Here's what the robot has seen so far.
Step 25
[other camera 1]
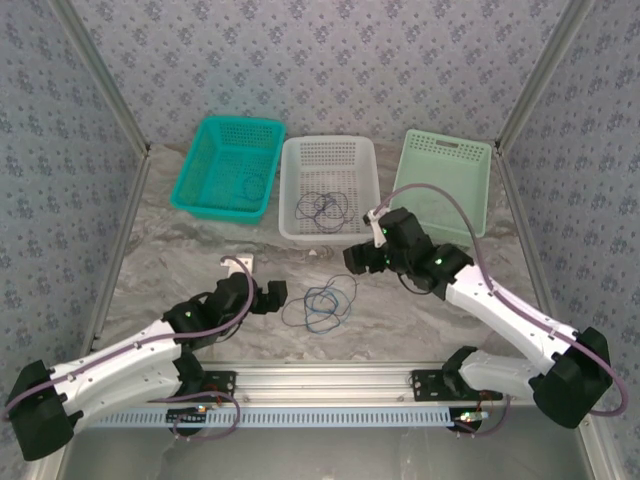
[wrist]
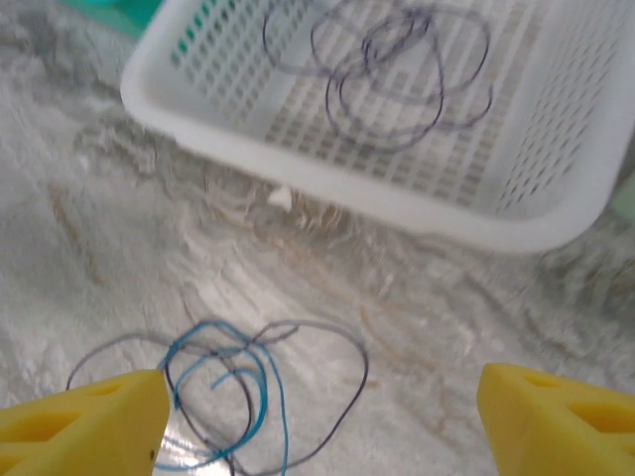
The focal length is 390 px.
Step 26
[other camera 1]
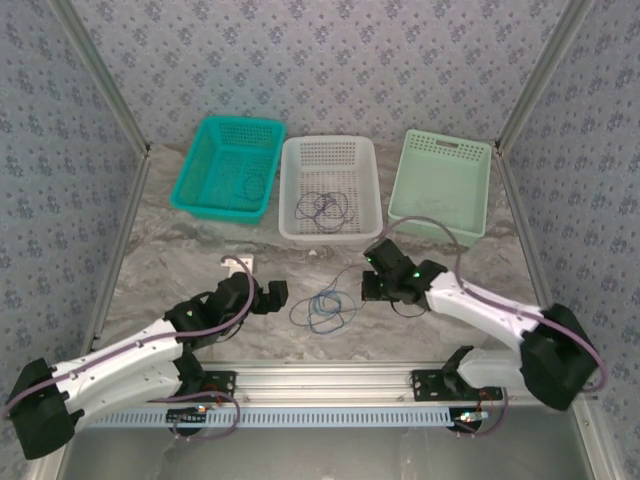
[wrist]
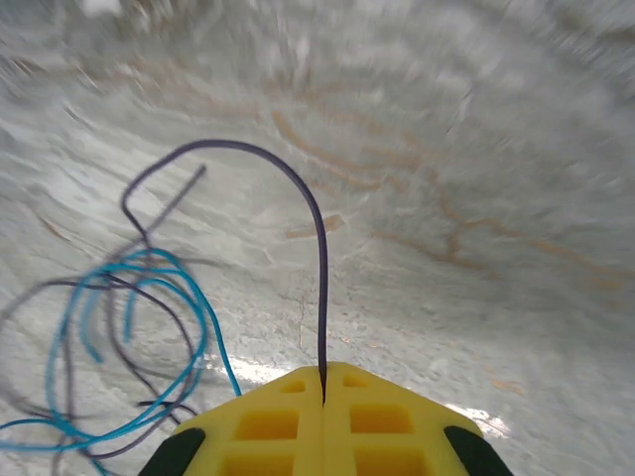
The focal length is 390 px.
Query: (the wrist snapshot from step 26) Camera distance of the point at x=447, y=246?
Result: 5.6 in
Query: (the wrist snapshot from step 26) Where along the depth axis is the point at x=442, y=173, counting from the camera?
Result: 5.5 in
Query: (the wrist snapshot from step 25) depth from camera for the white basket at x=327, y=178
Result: 7.2 in
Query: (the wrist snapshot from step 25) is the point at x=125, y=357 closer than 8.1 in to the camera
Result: No
